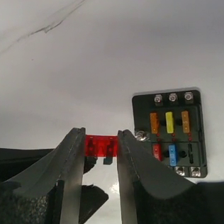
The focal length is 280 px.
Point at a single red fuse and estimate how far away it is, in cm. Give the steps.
Location: (98, 147)
Edges: (101, 156), (101, 135)
Span in the image = 156 - 135 = 21 px
Real span: about 1.1 cm
Depth = focal length * real span / span in the image = 280 * 1.1 / 21 = 14.7 cm
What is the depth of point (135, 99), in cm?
29.1
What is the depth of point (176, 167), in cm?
27.2
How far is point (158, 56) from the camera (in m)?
0.280
